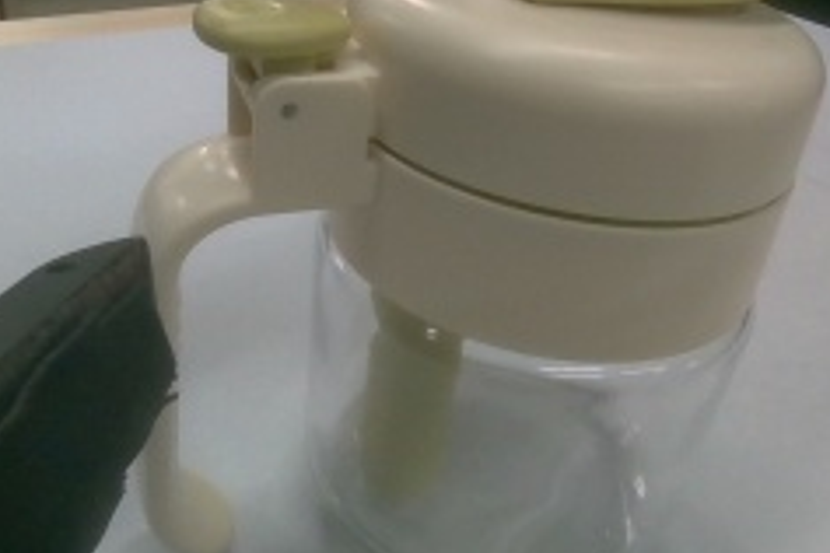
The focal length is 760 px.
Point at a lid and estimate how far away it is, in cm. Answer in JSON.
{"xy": [600, 113], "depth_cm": 9.9}
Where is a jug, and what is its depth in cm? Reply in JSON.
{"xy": [534, 124], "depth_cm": 10.1}
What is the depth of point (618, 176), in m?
0.103
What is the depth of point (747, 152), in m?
0.105
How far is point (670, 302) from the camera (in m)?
0.116
